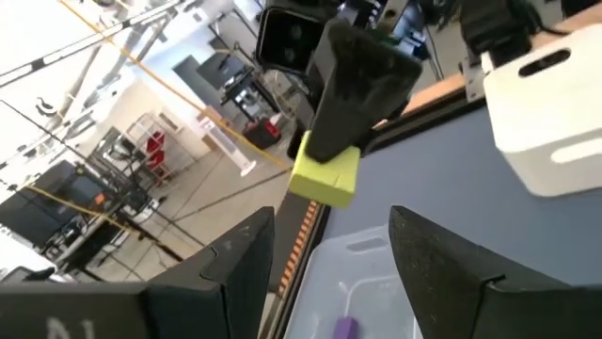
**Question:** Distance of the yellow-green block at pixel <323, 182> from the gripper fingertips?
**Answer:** approximately 30 millimetres

